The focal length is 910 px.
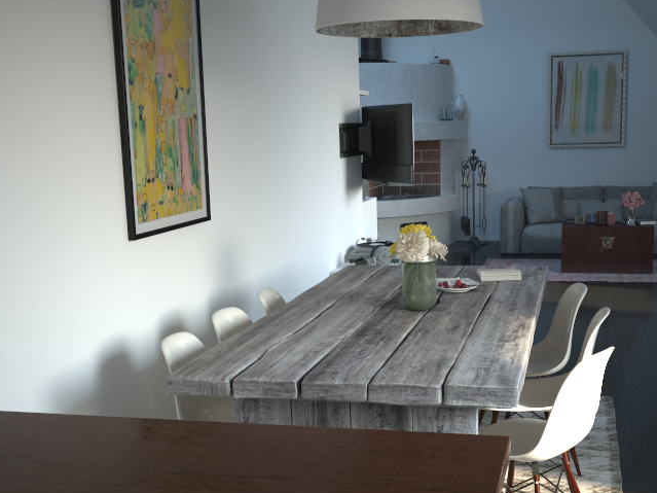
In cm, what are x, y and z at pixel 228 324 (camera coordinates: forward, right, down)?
(394, -43, 34)

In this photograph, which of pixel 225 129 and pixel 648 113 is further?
pixel 648 113

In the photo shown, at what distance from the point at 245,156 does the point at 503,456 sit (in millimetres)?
3551

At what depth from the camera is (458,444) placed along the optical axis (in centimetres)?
184

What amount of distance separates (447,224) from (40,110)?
9117mm

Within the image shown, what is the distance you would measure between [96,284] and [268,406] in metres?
0.91

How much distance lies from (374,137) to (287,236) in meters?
2.03

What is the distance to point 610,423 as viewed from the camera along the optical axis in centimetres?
465

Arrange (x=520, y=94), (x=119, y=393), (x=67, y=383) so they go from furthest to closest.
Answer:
1. (x=520, y=94)
2. (x=119, y=393)
3. (x=67, y=383)

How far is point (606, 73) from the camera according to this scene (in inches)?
455

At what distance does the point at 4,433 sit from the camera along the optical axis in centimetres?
203

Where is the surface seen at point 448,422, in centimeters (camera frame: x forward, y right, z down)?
(295, 39, 58)

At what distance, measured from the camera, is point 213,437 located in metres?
1.94

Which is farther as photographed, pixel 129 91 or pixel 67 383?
pixel 129 91

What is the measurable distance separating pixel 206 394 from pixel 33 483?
1.23 meters

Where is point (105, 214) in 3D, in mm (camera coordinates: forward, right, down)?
(3627, -872, -122)

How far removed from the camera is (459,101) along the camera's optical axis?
39.1 feet

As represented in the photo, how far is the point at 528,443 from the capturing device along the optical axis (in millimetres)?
3295

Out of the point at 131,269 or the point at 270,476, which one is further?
the point at 131,269

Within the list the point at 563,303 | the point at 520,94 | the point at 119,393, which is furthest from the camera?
the point at 520,94

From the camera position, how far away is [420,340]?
3338mm

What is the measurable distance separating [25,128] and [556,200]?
886 cm

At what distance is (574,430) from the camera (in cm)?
305
